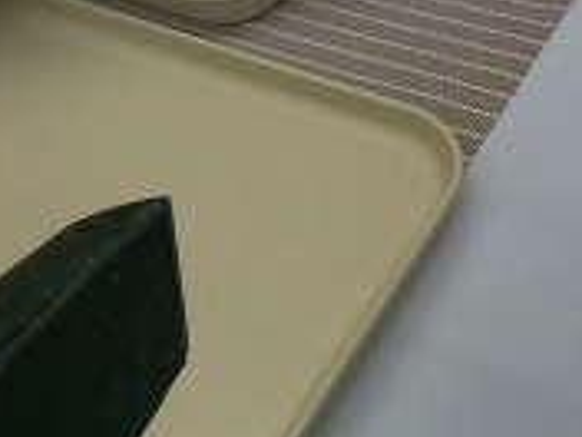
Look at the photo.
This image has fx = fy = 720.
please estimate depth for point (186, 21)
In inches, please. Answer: It's about 13.3 in away.
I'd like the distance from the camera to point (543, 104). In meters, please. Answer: 0.266 m.
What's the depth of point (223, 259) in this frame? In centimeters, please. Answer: That's 24.3 cm.
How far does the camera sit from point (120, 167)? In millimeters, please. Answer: Point (120, 167) sits about 282 mm away.
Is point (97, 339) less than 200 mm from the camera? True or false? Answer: True
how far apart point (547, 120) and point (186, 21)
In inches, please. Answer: It's about 6.7 in.
